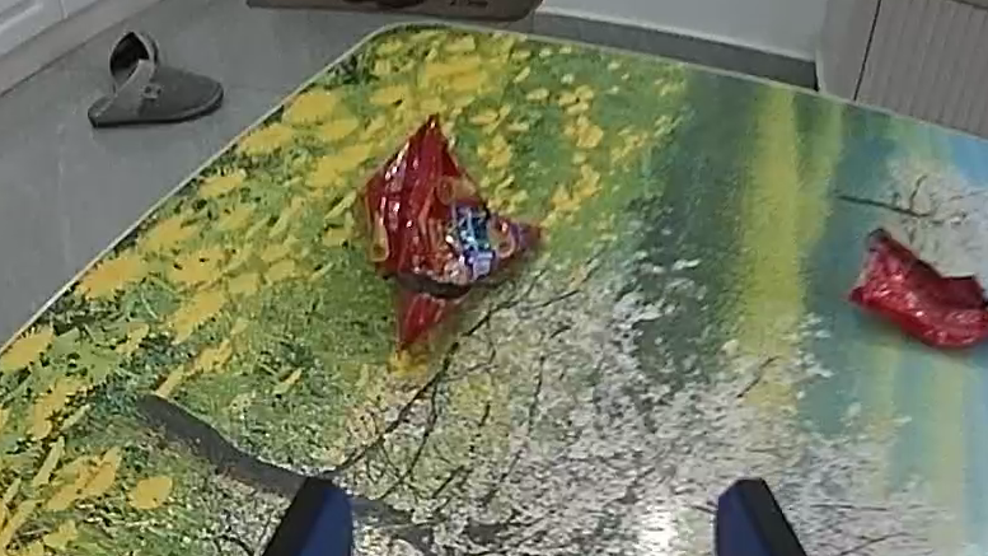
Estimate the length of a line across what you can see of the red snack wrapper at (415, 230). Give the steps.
Physical size ≈ 6.0 cm
Opposite edges: (369, 179), (470, 290)
Size in pixels = √((470 - 369)² + (290 - 179)²) = 150 px
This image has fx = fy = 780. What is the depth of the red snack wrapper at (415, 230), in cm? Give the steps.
Depth = focal length × physical size / size in pixels = 780 × 6.0 / 150 = 31.2 cm
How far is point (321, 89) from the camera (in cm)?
47.8
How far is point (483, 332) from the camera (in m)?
0.31
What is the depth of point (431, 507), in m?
0.25
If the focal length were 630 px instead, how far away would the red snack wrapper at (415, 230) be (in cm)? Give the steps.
Depth = focal length × physical size / size in pixels = 630 × 6.0 / 150 = 25.2 cm
